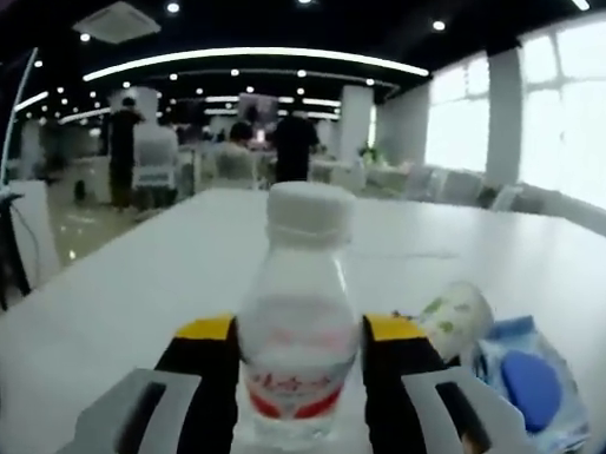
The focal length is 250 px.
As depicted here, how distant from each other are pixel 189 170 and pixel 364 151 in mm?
2466

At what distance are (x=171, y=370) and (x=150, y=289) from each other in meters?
0.28

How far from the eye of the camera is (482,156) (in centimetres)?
256.9

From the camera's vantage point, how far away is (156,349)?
195 millimetres

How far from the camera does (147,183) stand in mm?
2305

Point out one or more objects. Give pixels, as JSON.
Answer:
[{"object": "water bottle", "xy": [297, 341]}]

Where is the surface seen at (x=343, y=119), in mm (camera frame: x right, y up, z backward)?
(916, 2370, -5161)

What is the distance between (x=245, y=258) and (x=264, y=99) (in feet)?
10.27

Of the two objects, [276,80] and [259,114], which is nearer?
[259,114]

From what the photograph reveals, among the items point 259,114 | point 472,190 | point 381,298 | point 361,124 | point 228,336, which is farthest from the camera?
point 361,124

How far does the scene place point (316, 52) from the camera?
3.32 metres

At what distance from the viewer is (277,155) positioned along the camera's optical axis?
8.659ft

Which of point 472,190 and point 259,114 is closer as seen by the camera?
point 472,190

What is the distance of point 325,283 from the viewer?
0.09 m

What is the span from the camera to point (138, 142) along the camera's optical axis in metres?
2.12

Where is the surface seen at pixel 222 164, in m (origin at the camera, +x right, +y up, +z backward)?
(-0.794, 0.608, -2.321)

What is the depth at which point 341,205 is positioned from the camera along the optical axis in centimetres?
8.6

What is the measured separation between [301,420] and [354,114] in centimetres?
580.8
